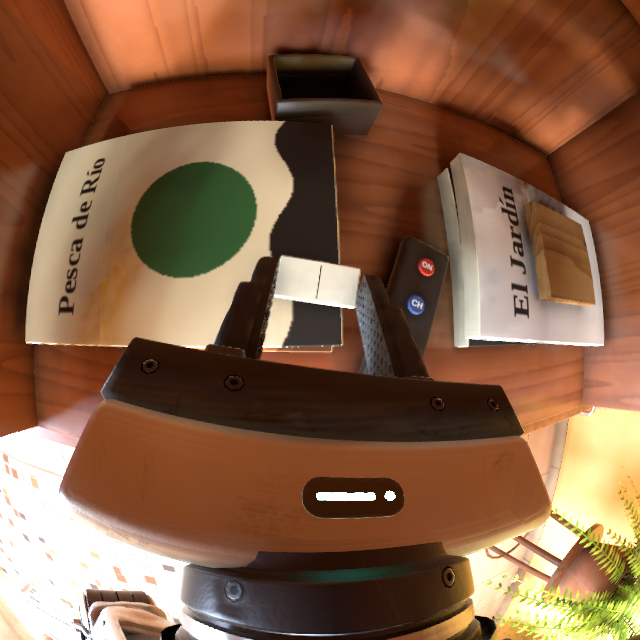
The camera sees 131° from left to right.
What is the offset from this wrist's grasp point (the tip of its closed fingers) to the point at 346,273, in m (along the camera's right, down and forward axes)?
(0.016, -0.005, 0.003)

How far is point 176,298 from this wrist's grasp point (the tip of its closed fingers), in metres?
0.097

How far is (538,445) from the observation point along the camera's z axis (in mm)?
978

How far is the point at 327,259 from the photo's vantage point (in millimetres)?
188

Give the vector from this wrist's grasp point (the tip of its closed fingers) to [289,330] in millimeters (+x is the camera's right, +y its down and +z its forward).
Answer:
(-19, 28, 28)

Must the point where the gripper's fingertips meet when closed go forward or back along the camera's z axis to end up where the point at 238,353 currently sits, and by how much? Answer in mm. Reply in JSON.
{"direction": "back", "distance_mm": 73}

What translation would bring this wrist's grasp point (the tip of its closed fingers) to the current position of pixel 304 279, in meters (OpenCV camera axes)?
(-0.008, -0.001, 0.000)

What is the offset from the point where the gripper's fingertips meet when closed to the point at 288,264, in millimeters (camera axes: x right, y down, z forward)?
(-16, -9, -2)

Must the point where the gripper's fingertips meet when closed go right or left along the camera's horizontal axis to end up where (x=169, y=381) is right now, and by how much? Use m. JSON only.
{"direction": "left", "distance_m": 0.032}

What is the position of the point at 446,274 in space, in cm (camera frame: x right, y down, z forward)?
(12.1, -4.4, 24.7)

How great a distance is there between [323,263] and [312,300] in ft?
0.070

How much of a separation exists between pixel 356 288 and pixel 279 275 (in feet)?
0.142

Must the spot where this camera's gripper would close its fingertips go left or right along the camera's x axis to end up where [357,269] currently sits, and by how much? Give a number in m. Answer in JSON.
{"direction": "right", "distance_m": 0.022}

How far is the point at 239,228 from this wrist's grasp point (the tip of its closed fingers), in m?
0.075

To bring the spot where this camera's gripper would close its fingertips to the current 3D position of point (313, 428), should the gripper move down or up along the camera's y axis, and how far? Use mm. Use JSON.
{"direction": "down", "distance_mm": 43}

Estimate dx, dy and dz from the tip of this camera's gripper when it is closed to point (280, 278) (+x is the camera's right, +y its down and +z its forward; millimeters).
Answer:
(-21, -1, -2)

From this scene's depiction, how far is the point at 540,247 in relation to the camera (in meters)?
0.202

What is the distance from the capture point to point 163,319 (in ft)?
0.547

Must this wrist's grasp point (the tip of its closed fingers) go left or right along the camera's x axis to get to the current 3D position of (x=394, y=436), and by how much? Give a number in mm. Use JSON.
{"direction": "right", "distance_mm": 17}

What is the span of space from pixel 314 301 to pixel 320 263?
0.070 feet
